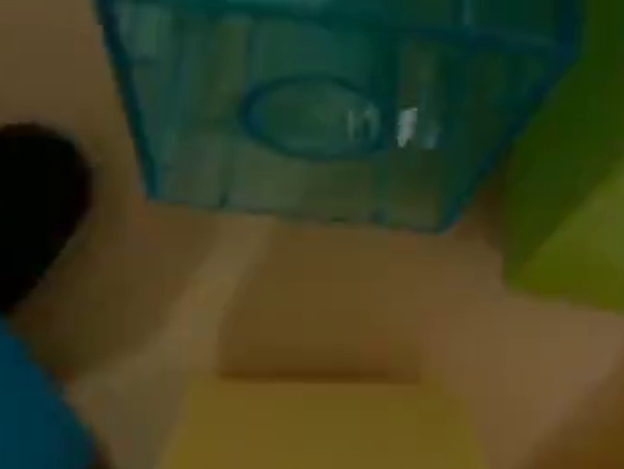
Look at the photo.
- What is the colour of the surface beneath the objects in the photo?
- Beige or tan
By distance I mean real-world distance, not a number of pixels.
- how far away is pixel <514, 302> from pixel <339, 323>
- My estimate is 21 mm.
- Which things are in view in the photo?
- A translucent blue-green block, a green object, a yellow object, a blue object and a black rounded shape
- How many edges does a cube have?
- Twelve edges
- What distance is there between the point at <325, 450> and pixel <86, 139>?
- They're about 42 mm apart.
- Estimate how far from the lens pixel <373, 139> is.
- Close to 65 mm.
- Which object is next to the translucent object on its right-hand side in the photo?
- A green object is next to the translucent object on its right.
